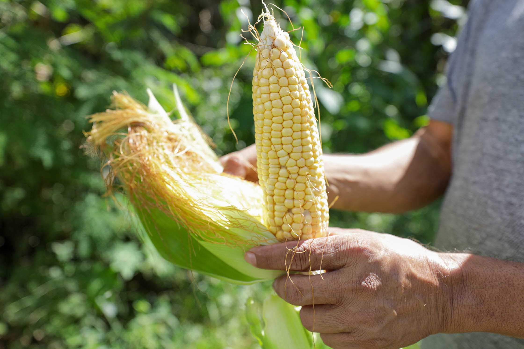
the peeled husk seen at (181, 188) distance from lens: 31.5 cm.
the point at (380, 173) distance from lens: 42.0 cm.
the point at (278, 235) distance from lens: 30.0 cm.
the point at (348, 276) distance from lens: 26.3 cm.
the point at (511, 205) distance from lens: 32.5 cm.
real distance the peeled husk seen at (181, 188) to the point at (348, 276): 14.4 cm.
